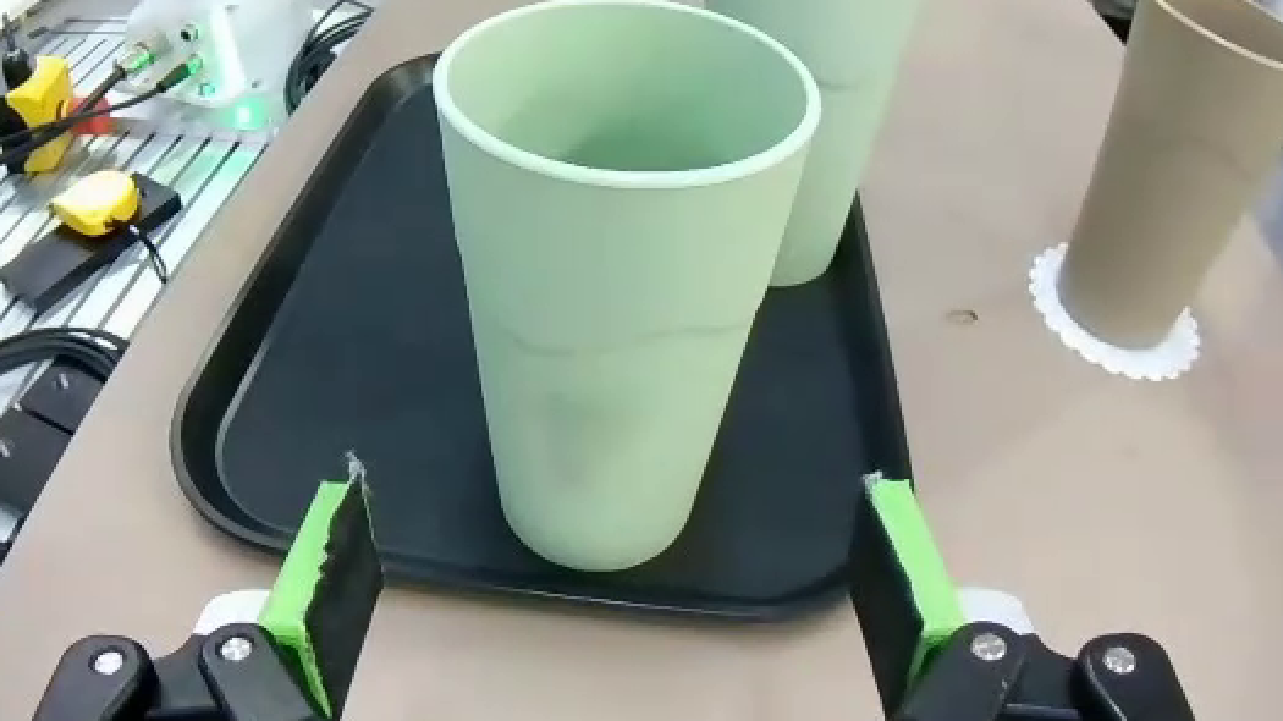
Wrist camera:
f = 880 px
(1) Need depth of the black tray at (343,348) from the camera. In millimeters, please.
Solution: Roughly 340 millimeters.
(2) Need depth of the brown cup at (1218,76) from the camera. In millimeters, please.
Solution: Roughly 265 millimeters.
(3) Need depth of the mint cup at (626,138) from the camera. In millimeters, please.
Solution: Roughly 246 millimeters.
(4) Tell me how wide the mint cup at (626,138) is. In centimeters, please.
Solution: Roughly 7 centimeters.
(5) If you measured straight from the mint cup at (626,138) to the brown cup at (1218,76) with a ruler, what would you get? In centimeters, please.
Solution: Roughly 23 centimeters.
